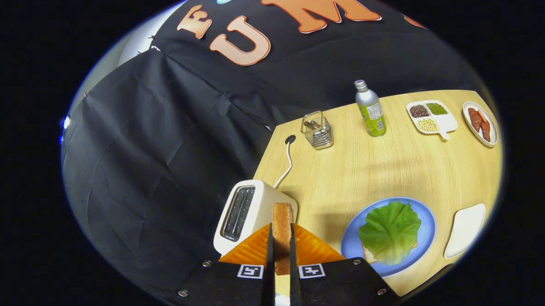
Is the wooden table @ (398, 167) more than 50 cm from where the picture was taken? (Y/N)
N
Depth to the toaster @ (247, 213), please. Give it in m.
~0.292 m
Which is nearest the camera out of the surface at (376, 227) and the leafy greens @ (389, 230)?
The leafy greens @ (389, 230)
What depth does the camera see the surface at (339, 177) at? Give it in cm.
~38.8 cm
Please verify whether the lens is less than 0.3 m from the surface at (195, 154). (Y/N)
N
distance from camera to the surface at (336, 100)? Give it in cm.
~68.5 cm
